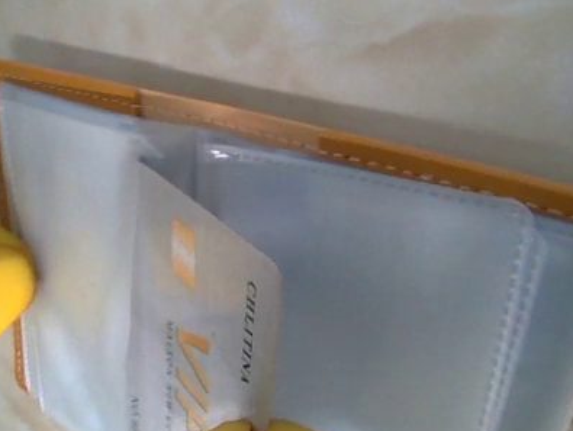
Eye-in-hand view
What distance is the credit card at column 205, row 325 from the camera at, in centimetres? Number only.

10.5

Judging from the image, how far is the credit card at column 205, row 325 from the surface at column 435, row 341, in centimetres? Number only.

4.1

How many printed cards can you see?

One

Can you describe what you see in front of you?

A silvery card with gold and dark print is partly tucked into the clear plastic sleeves of an open orange-brown holder lying on a pale marbled surface, with yellow gripper tips at the edges of the view.

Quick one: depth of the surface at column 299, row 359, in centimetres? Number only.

10.9

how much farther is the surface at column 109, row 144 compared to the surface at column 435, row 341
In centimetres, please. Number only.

3.1

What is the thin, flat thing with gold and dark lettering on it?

A VIP card

